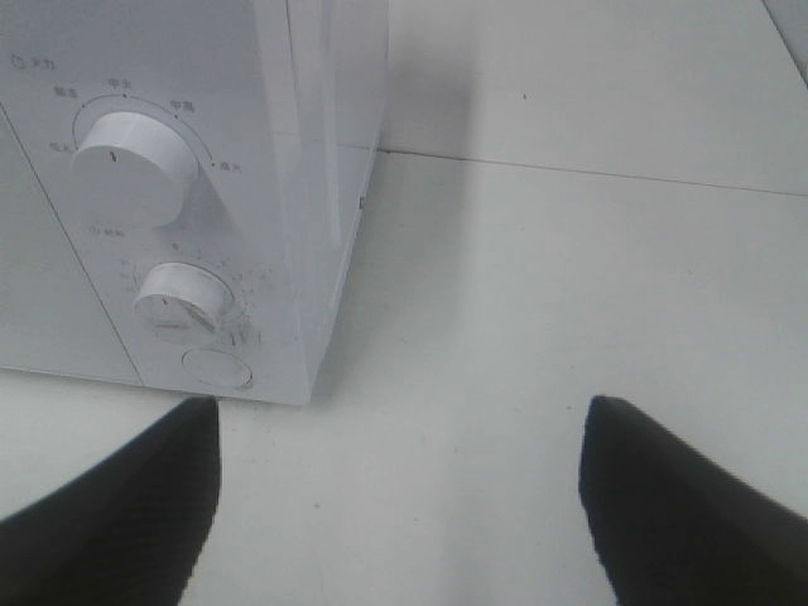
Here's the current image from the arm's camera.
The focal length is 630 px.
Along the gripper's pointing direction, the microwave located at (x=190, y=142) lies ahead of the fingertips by 120 millimetres.
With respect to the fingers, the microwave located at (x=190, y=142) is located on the left.
